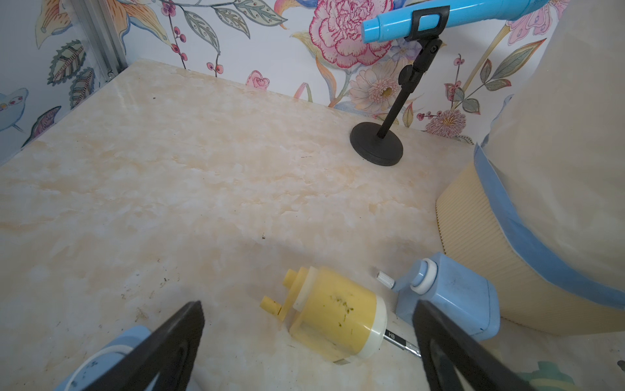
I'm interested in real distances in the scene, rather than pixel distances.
From the spot at (133, 310) to the spot at (261, 377) it is 13.1 centimeters.
The distance of the spot at (501, 369) from the spot at (158, 73) is about 56.7 centimeters.
The estimated depth of the spot at (261, 377) from the camera is 19.5 centimeters.
Checking the spot at (530, 202) against the spot at (501, 369), the farther from the camera turns out to be the spot at (530, 202).
Depth-wise, of the spot at (110, 91) and the spot at (158, 73), the nearer is the spot at (110, 91).
